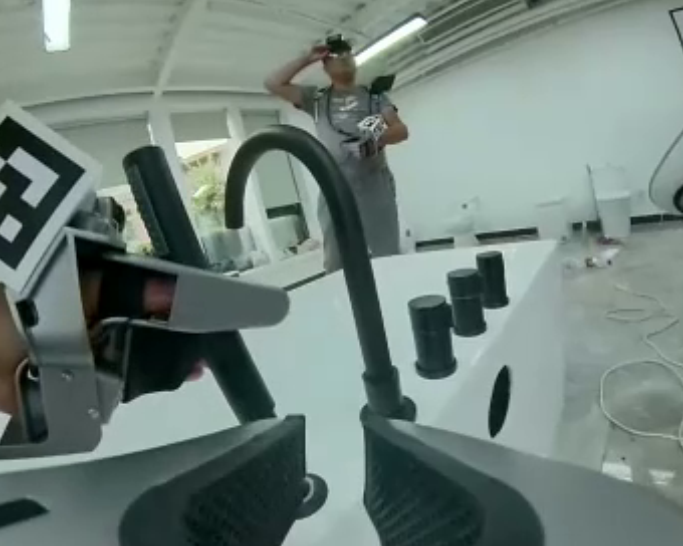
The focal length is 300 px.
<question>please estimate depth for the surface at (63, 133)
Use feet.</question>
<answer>7.6</answer>
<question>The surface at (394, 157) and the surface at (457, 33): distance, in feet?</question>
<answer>6.7</answer>
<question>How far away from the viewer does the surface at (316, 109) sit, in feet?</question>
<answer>5.0</answer>
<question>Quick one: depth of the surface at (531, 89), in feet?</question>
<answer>9.9</answer>
